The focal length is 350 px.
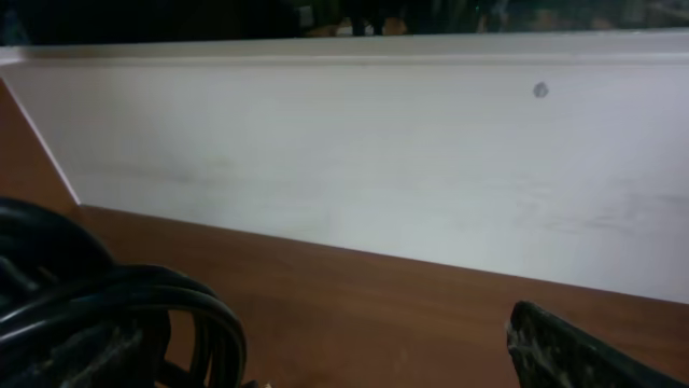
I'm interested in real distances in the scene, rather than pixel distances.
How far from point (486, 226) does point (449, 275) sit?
0.378 ft

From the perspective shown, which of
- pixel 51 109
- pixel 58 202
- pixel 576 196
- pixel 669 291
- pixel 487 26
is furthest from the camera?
pixel 58 202

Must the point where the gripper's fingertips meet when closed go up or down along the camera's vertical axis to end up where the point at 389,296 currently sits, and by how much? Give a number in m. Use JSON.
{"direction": "down", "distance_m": 0.146}

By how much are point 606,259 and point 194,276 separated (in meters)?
0.72

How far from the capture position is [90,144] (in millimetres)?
789

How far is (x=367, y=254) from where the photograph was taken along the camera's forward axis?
0.70 metres

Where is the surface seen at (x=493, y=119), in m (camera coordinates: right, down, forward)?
(0.212, -0.102, 0.487)

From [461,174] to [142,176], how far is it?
688 mm

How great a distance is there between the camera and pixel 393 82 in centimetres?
50.3

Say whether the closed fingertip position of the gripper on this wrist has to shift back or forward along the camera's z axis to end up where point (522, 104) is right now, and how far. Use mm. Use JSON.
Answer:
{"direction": "forward", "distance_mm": 370}

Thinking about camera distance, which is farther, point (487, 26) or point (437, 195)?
point (437, 195)

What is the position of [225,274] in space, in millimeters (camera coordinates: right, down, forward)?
(-227, 160, 680)

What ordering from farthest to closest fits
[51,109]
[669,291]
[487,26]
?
[51,109]
[669,291]
[487,26]

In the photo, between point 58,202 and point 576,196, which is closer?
point 576,196

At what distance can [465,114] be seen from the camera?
495 mm

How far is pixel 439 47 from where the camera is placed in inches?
18.50

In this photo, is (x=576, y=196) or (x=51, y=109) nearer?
(x=576, y=196)

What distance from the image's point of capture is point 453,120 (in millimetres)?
505

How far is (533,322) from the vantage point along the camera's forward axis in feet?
0.28

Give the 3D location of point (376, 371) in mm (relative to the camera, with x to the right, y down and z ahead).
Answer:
(49, 255, 497)

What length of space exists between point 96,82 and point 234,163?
316mm

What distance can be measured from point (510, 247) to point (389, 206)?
0.22 m

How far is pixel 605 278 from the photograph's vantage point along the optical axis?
56.6cm

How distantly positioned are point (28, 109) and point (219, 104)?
0.53 metres

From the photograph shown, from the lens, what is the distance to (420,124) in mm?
524

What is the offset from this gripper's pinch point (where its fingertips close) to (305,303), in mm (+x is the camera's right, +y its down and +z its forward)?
(-63, 158, 513)

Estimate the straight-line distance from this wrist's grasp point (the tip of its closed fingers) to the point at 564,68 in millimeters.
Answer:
472
